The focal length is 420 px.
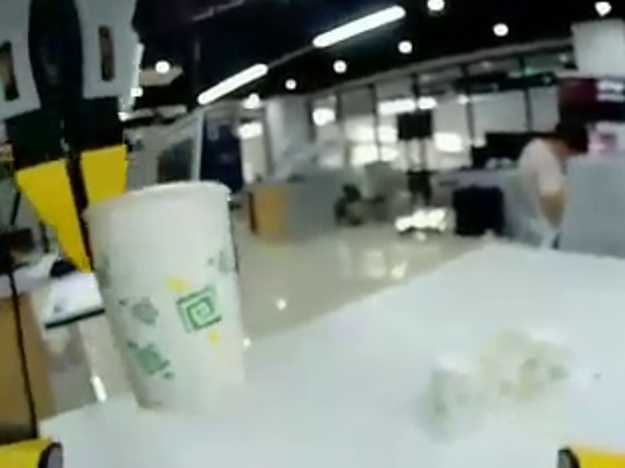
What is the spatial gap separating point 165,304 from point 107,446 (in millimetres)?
416

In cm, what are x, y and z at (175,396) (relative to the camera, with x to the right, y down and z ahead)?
(-5.4, 6.3, 15.2)

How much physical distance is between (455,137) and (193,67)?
5657mm

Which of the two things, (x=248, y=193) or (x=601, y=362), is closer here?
(x=601, y=362)

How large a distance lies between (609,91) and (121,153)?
316.5cm

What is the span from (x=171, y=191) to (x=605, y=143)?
10.452 feet

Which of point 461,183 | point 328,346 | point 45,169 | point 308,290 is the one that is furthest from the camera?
point 461,183

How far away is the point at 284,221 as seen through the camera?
5.511 m

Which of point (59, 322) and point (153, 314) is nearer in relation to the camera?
point (153, 314)

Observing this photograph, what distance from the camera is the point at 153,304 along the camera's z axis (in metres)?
0.149

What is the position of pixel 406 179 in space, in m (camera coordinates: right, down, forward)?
(1.304, -0.758, 5.773)

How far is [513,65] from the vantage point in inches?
202.61

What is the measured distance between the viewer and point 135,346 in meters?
0.152

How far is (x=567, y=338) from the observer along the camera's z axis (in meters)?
0.564

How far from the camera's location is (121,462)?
1.314 feet

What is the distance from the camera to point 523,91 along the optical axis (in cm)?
512.5

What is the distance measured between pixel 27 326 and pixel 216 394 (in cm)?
192.1

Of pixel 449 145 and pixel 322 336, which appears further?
pixel 449 145

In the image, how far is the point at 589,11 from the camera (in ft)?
12.343

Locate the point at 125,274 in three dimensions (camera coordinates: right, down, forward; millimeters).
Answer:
(-70, 14, 149)

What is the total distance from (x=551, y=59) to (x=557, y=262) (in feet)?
17.180

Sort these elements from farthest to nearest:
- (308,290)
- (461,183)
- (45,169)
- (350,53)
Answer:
(350,53) > (461,183) > (308,290) > (45,169)

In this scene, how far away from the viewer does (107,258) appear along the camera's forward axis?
0.150 meters
